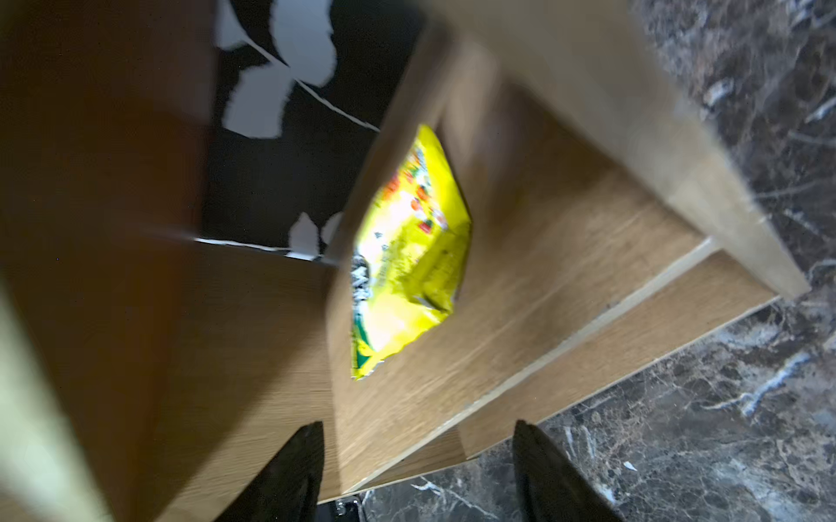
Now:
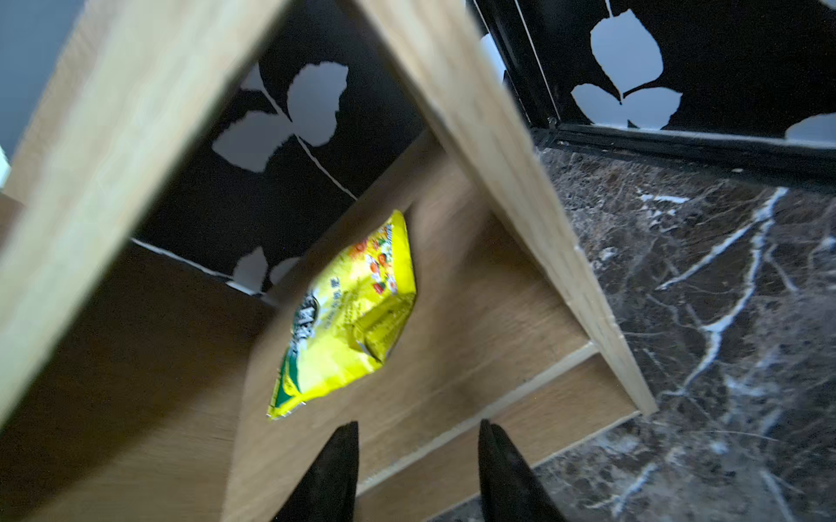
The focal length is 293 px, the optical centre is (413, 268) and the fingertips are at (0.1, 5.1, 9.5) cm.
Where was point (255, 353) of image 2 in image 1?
[329, 312]
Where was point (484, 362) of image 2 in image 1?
[552, 290]
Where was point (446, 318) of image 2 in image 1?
[500, 245]
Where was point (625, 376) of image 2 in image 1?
[759, 264]
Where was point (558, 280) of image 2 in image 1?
[649, 171]
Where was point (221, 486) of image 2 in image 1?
[331, 428]
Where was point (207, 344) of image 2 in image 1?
[284, 314]
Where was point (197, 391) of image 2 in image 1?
[290, 355]
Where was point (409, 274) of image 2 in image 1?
[457, 200]
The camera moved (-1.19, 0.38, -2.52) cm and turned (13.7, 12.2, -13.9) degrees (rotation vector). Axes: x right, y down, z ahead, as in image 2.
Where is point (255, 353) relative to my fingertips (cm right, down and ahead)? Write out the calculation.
Match in image 1: (329, 312)
Lens distortion: small
Without the rotation = (329, 312) rotated by (-13.7, -12.2, 13.9) degrees = (229, 361)
Shift in x = 229 − 255 = -26 px
Pixels from centre = 229 − 413 = -184 px
Depth = (focal length × move right − pixels from centre × move ahead) ÷ shift = (293 × (-1.19) − (-184) × (-2.52)) ÷ (-26) = (-348.67 − 463.68) ÷ (-26) = -812.35 ÷ (-26) = 31.2 cm
Right of the camera ≈ -16.8 cm
Down from the camera ≈ 8.5 cm
Offset = (right, down, depth) − fingertips = (-16.8, 8.5, 31.2) − (0.1, 5.1, 9.5) = (-16.9, 3.4, 21.7) cm
Is that point where the fingertips would close? no
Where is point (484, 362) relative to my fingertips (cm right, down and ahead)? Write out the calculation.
Match in image 1: (552, 290)
Lens distortion: small, but non-square pixels can throw off triangulation
Estimated depth ≈ 14.9 cm
Right of the camera ≈ 3.6 cm
Down from the camera ≈ 4.5 cm
Offset = (right, down, depth) − fingertips = (3.6, 4.5, 14.9) − (0.1, 5.1, 9.5) = (3.5, -0.6, 5.4) cm
Is that point where the fingertips would close? no
